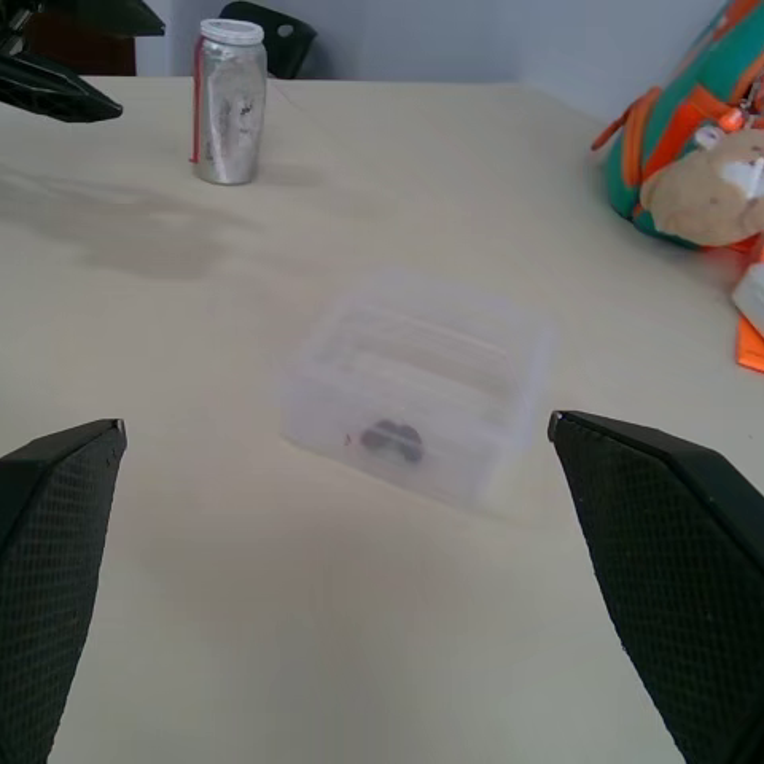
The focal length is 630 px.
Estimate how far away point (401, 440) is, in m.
0.267
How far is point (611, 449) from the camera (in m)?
0.086
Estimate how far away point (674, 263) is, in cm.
47.7
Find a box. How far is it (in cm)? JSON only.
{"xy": [417, 379], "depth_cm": 32.3}
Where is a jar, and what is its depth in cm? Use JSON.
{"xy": [226, 102], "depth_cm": 44.7}
